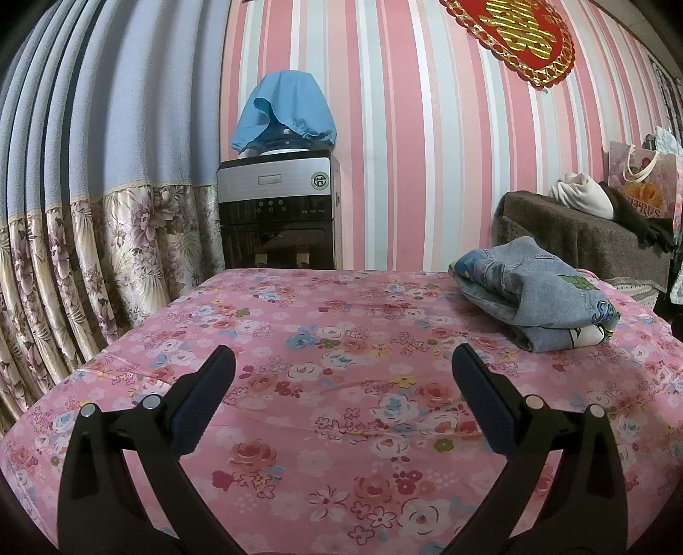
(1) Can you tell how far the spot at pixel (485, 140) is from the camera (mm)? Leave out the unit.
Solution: 866
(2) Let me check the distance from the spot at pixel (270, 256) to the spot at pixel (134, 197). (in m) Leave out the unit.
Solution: 0.47
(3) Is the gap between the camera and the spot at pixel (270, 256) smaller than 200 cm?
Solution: yes
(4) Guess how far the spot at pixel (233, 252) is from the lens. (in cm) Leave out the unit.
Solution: 79
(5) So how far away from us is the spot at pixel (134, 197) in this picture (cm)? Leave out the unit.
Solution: 47
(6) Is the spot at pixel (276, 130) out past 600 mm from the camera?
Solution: yes
